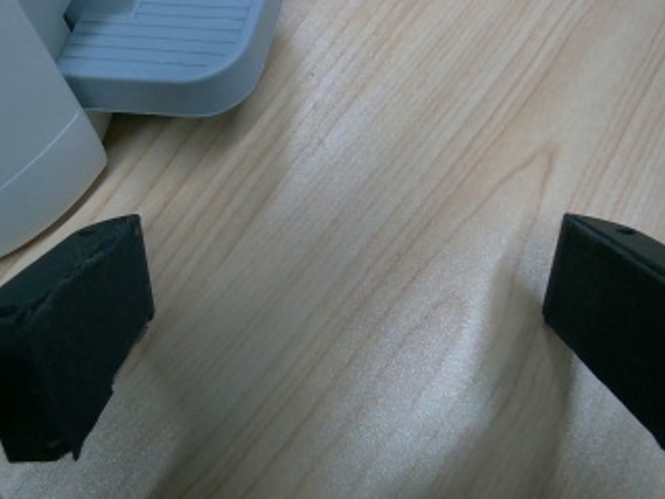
Input: How far is the surface at (616, 402) from me, looking through this camera in meters?
Output: About 0.095 m
Input: How far is the surface at (547, 213) away from the wooden counter near (395, 156) in meters?
Output: About 0.040 m
Input: What is the range offset of the wooden counter near (395, 156) behind the surface at (134, 423) in meters?
Output: About 0.028 m
